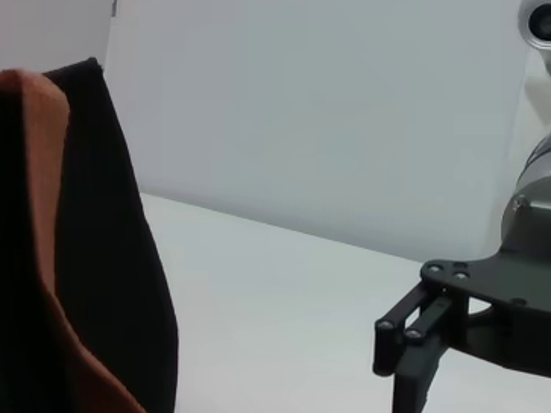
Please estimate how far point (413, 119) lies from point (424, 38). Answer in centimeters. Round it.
roughly 8 centimeters

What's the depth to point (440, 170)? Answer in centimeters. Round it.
roughly 88 centimeters

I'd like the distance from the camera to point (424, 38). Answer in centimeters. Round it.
roughly 86 centimeters

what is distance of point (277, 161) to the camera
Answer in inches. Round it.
roughly 36 inches

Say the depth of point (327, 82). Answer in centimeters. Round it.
roughly 88 centimeters

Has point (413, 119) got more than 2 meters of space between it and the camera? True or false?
false

